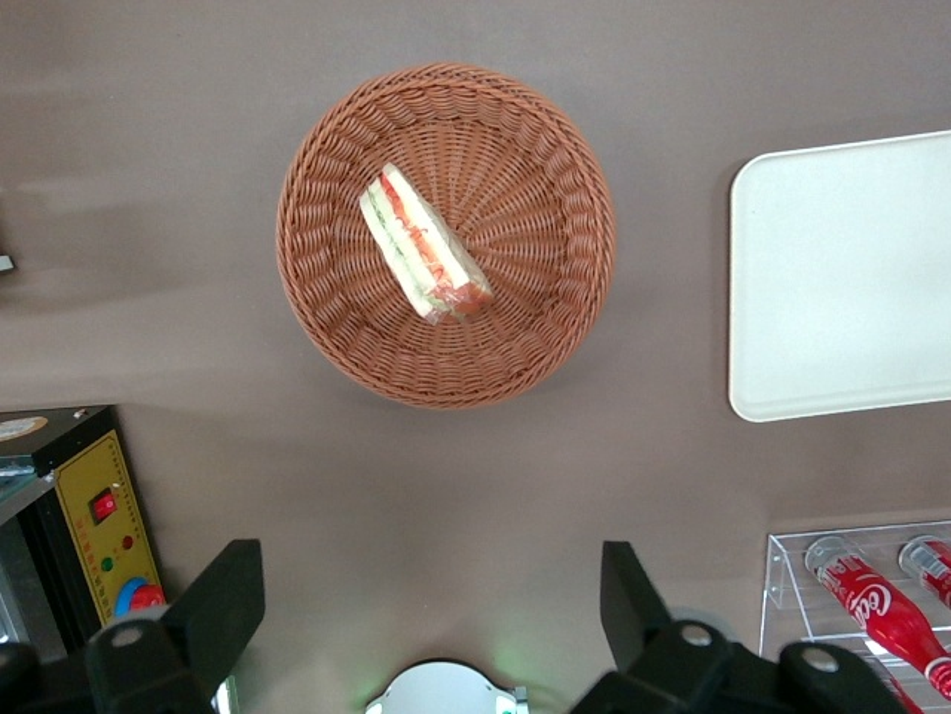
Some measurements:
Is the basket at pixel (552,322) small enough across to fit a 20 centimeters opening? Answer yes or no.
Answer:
no
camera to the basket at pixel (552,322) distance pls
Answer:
About 54.7 centimeters from the camera.
